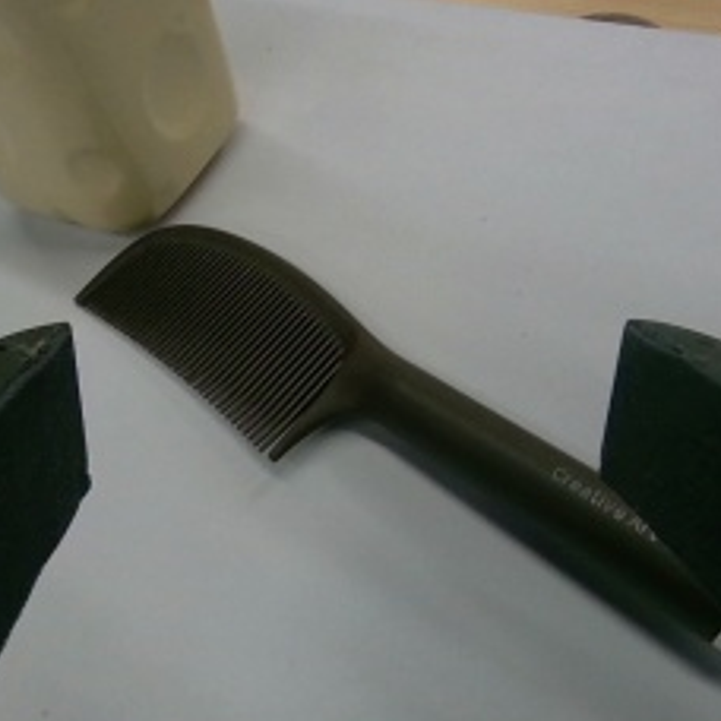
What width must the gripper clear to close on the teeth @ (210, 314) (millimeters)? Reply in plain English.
A grasp on the teeth @ (210, 314) requires a jaw opening of about 41 mm.

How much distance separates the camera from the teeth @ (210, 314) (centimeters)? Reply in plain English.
The teeth @ (210, 314) appears at a camera distance of 21.8 cm.

